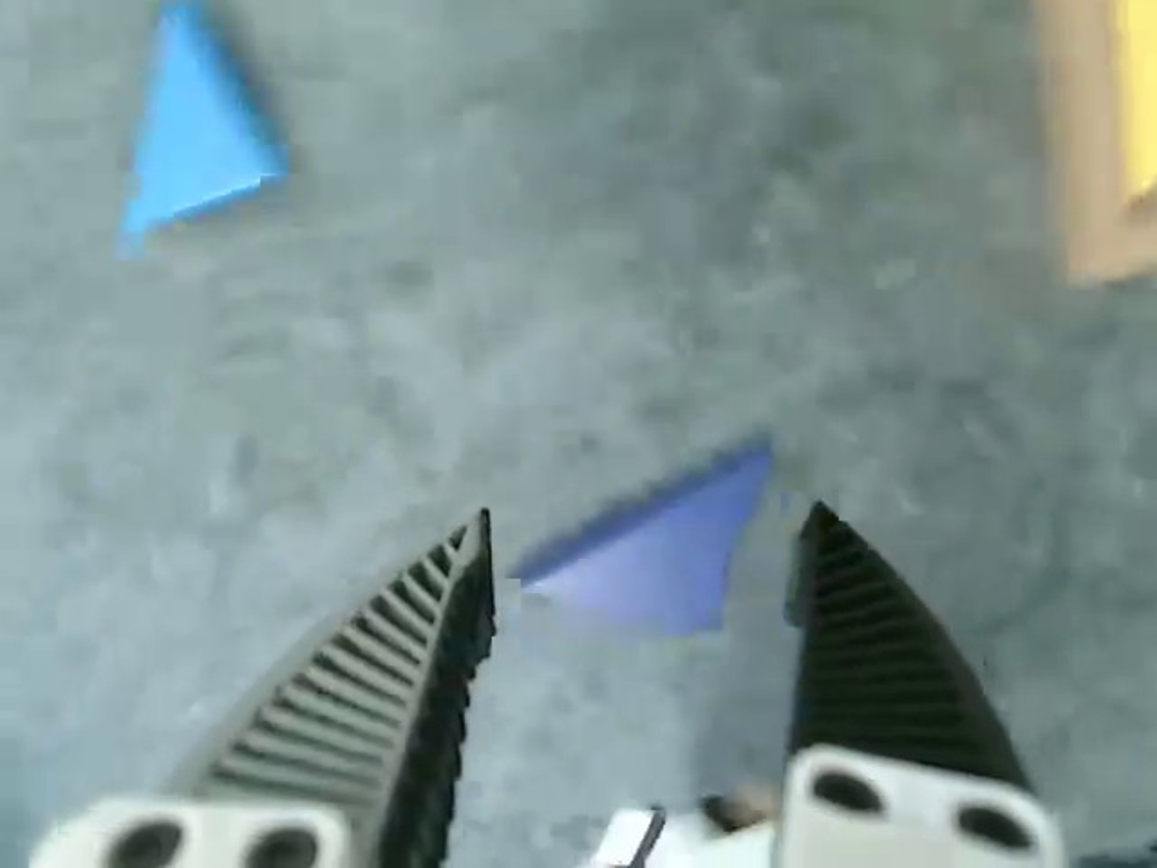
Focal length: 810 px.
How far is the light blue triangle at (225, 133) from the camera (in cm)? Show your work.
Real size: about 2.8 cm
Endpoints: (142, 119), (287, 144)
Apparent size = sqrt((287 - 142)^2 + (144 - 119)^2) = 147 px
Depth = focal length * real size / apparent size = 810 * 2.8 / 147 = 15.4 cm
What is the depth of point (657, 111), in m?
0.161
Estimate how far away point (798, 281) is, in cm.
17.2
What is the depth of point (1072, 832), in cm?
22.6
